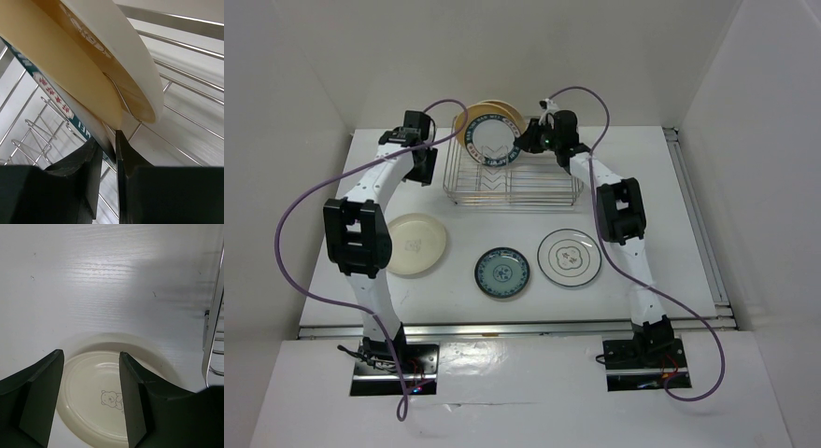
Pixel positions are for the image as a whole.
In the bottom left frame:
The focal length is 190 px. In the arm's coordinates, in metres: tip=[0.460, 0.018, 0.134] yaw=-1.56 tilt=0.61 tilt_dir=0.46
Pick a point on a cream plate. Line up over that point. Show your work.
Cream plate: pixel (93, 409)
Going straight down, the gripper lands at: (119, 317)
Error right in the image: about -0.041 m
Error up in the image: about -0.170 m
Image right, in the arm's axes = (cos(yaw), sin(yaw)) = (cos(-1.56), sin(-1.56)) = (0.011, -1.000)
Image up, in the arm's axes = (-sin(yaw), cos(yaw)) = (1.000, 0.011)
Move = error right * image right + error up * image up = -0.041 * (0.011, -1.000) + (-0.170) * (1.000, 0.011) = (-0.170, 0.039) m
New position = tip + move = (0.460, 0.018) + (-0.170, 0.039) = (0.290, 0.057) m
Length of the move = sqrt((-0.170)^2 + 0.039^2) = 0.174 m
Lined up before moving (within 0.02 m)? 0.174 >= 0.02, so no
